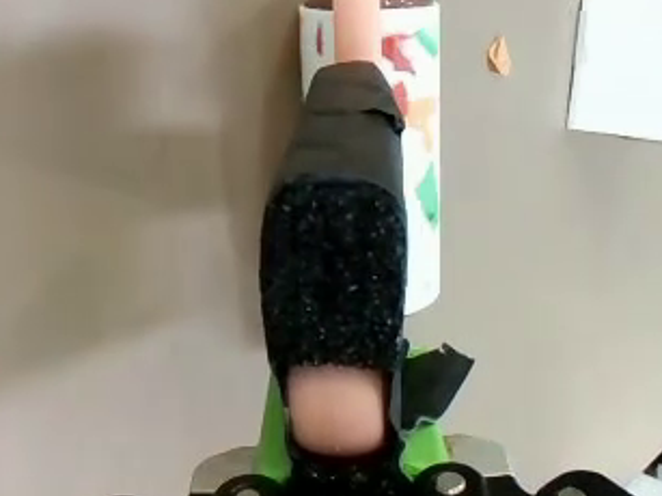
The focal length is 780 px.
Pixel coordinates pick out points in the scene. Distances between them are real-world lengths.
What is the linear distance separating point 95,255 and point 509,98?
235 mm

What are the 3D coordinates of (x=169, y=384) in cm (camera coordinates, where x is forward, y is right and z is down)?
(23.3, -5.0, 4.2)

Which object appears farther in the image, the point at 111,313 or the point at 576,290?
the point at 576,290

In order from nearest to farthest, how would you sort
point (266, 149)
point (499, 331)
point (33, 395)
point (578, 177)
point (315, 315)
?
point (315, 315) < point (33, 395) < point (266, 149) < point (499, 331) < point (578, 177)

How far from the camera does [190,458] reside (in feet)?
0.809

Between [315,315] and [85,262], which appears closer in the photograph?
[315,315]

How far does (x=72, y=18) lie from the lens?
183 millimetres

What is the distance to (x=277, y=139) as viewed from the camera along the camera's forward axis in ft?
0.817

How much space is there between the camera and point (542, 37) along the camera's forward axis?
38.4cm

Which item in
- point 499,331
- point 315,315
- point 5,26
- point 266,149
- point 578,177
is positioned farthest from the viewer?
point 578,177

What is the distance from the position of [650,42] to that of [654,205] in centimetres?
21.9

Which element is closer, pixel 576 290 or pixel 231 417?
pixel 231 417

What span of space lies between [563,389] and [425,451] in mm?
422

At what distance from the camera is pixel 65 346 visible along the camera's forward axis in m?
0.201

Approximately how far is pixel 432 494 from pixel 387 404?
1.5 centimetres

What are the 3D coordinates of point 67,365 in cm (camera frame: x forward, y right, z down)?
(20.3, -7.2, 3.2)

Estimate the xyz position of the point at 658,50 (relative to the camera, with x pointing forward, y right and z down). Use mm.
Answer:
(418, 192, -115)

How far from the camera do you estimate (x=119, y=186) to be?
206 millimetres

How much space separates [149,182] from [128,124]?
0.018 meters

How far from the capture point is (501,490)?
11.1cm

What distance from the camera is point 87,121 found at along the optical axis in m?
0.194

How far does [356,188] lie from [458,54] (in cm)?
24.4

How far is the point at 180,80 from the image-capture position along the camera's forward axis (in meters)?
0.214
